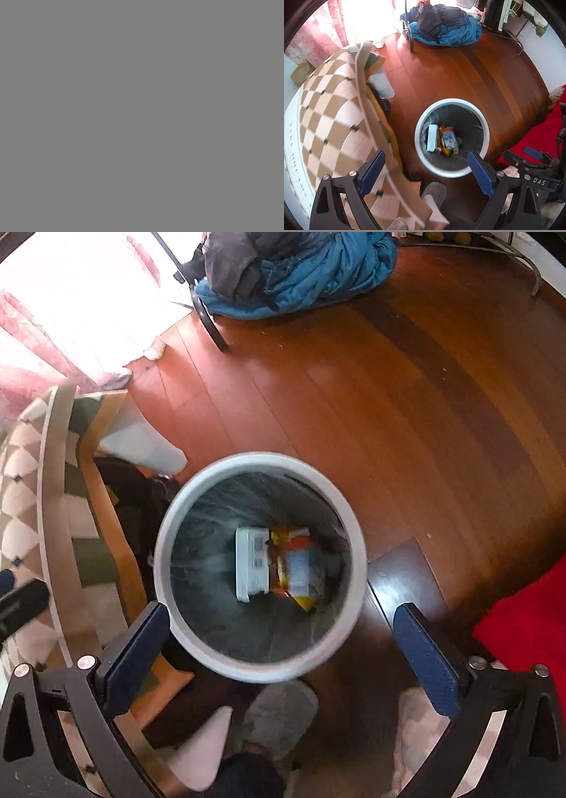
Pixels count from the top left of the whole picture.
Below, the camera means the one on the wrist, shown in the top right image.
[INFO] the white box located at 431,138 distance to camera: 455 mm
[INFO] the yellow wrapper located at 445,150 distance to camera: 482 mm
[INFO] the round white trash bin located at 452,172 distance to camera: 289 mm
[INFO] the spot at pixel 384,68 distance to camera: 646 mm
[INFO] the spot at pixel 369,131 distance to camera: 187 mm
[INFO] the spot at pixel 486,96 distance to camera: 634 mm
